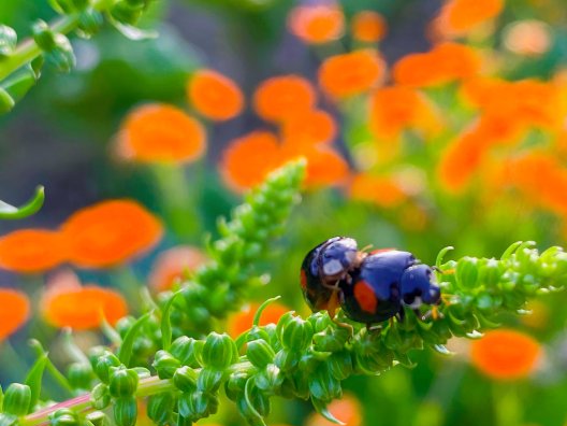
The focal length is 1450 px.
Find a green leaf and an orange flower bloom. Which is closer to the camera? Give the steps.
Green leaf: pixel (168, 322), depth ≈ 9.5 cm
Orange flower bloom: pixel (110, 233), depth ≈ 29.7 cm
Comparison: 9.5 < 29.7
Answer: green leaf
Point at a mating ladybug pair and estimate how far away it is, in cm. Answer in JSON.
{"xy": [365, 281], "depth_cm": 9.2}
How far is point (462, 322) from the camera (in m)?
0.09
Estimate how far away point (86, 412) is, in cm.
9.1
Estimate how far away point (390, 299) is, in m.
0.09
